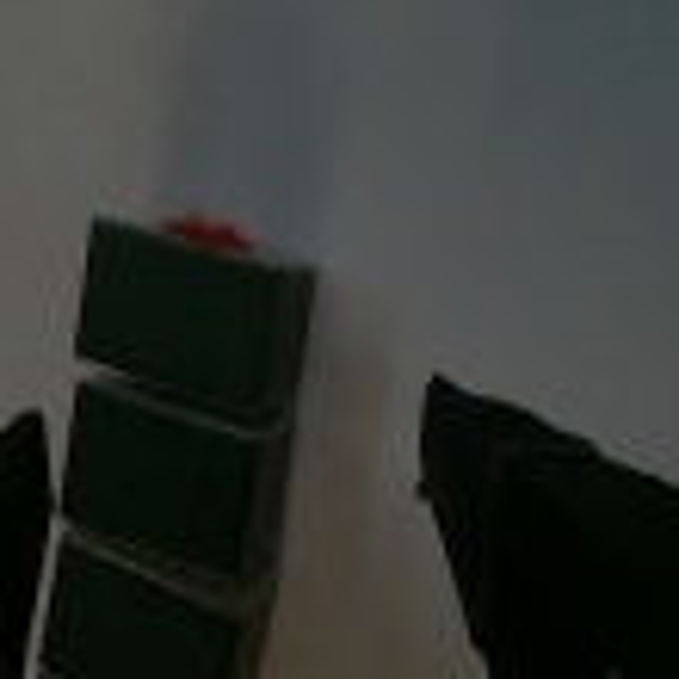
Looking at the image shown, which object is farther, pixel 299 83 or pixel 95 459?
pixel 299 83

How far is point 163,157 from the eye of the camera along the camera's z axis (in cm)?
20.4

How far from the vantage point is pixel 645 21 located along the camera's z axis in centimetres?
19.1

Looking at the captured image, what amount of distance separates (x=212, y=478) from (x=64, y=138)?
77 mm

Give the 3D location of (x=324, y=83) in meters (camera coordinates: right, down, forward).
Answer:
(-0.004, -0.039, 0.199)

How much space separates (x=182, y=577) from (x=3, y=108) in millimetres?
95

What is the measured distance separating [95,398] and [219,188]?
5.0 cm

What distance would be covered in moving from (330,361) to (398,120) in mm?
39

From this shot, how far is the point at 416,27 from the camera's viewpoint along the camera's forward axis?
19.7cm

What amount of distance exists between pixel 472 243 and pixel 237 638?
2.92 inches

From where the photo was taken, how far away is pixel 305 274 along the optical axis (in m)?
0.19

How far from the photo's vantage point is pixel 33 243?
0.21 metres

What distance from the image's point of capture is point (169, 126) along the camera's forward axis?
0.668 ft

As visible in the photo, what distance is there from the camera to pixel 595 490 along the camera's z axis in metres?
0.11

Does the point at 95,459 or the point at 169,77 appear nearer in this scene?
the point at 95,459

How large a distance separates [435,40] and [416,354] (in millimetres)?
47

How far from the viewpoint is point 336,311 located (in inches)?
7.86

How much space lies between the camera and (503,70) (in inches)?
7.67

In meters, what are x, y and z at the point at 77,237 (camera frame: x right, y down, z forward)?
(-0.058, -0.017, 0.207)

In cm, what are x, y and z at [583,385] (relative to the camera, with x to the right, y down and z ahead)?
(4.6, 0.7, 19.3)
